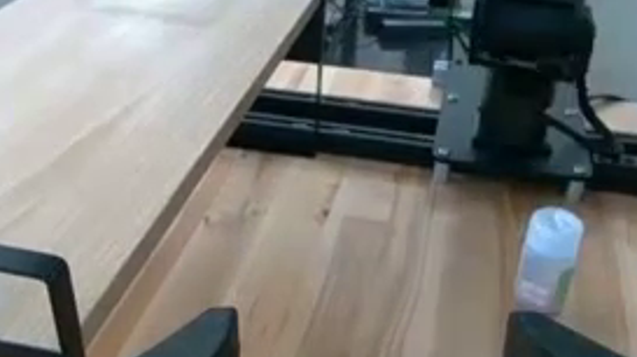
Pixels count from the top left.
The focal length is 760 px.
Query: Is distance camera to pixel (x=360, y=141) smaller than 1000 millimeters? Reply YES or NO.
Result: YES
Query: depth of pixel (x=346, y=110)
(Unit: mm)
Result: 674
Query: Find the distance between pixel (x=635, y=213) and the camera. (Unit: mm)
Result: 584
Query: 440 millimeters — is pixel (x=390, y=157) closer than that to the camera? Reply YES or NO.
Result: NO
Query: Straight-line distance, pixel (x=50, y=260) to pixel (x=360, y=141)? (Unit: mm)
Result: 432
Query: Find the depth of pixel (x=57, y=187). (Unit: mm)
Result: 317
